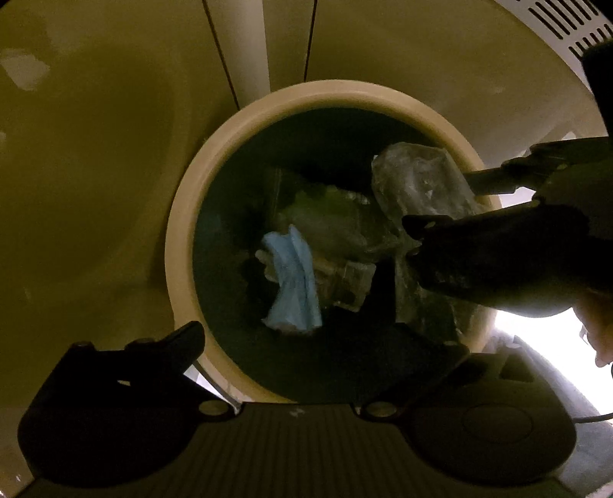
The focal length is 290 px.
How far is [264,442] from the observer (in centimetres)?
4.8

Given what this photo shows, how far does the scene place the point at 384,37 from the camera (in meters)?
0.19

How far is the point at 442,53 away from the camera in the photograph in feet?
0.59

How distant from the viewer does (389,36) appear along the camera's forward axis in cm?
18.8

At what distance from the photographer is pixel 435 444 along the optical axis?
4.3cm

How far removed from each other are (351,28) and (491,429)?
0.940 ft

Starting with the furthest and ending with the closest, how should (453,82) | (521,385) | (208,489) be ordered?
(453,82)
(521,385)
(208,489)

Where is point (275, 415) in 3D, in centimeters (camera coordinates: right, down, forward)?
(-0.6, 3.6, 5.7)

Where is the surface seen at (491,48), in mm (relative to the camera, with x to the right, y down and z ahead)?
(156, -169, 145)

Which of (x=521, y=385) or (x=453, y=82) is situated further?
(x=453, y=82)

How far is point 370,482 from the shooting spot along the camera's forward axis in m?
0.04

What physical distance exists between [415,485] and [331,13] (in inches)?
11.58

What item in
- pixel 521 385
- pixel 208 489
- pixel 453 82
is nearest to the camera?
pixel 208 489

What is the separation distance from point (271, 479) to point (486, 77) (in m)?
0.30

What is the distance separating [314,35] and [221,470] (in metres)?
0.31

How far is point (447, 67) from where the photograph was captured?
0.638 feet

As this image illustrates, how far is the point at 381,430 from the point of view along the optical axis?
0.166 feet

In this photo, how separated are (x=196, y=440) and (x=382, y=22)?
283mm

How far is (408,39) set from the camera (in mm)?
182

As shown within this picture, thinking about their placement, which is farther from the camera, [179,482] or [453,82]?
[453,82]

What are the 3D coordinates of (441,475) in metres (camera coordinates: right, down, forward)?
(0.026, 0.040, 0.036)

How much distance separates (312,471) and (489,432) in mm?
39
